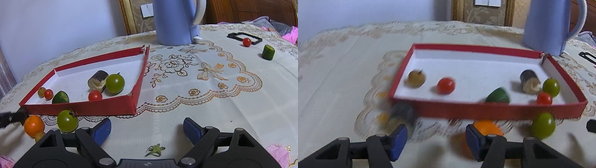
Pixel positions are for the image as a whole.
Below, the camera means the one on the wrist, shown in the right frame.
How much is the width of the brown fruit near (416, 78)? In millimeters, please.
28 millimeters
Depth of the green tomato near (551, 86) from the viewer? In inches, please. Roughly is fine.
10 inches
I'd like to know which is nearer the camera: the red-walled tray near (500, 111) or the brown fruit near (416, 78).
the red-walled tray
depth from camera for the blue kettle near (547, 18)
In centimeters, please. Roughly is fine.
40 centimeters
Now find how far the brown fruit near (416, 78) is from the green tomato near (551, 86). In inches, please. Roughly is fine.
9 inches
